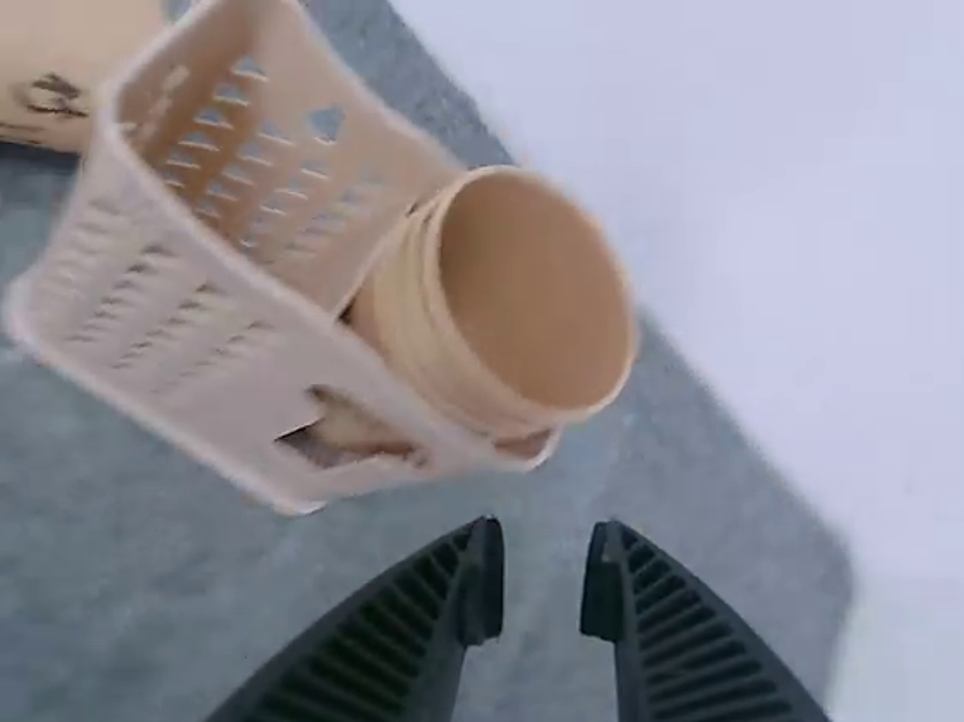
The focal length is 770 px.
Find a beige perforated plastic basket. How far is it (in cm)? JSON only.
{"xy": [246, 179], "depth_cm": 27.4}
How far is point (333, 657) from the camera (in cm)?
9.4
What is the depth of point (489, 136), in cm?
49.2
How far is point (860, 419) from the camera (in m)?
0.567
